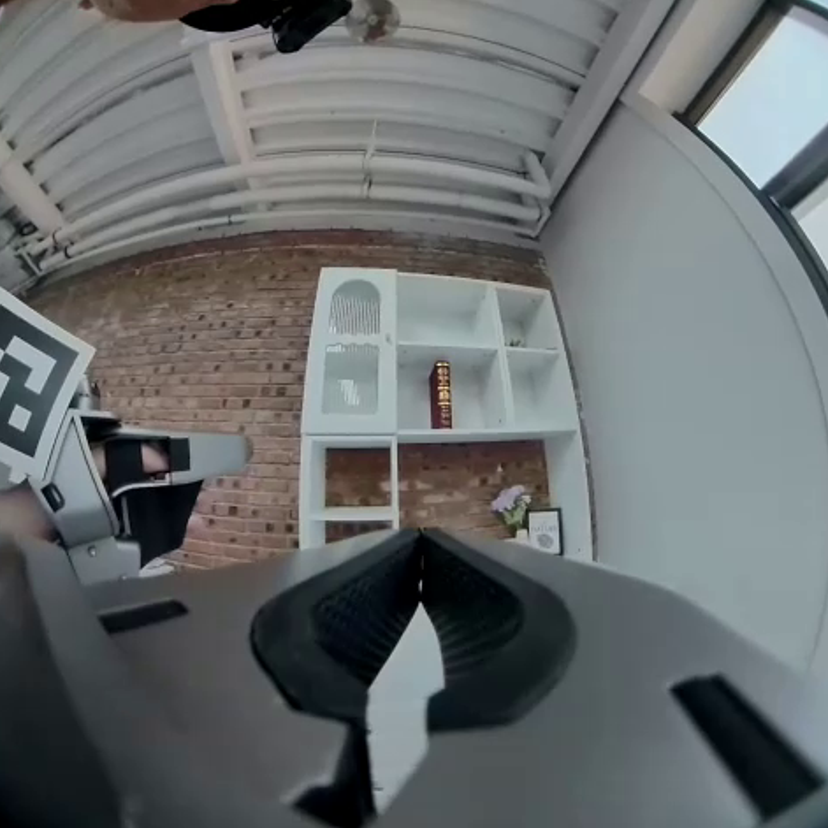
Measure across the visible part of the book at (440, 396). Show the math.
Physical size ≈ 25.1 cm
Edge pixels: (439, 361), (442, 427)
Apparent size = sqrt((442 - 439)^2 + (427 - 361)^2) = 66 px
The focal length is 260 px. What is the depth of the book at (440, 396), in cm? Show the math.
Distance = focal length * physical size / apparent size = 260 * 25.1 / 66 = 98.9 cm
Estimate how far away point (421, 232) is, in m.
1.49
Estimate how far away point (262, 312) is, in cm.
120.1
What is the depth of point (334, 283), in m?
0.93
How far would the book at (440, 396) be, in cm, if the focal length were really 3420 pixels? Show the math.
Distance = focal length * physical size / apparent size = 3420 * 25.1 / 66 = 1300.6 cm
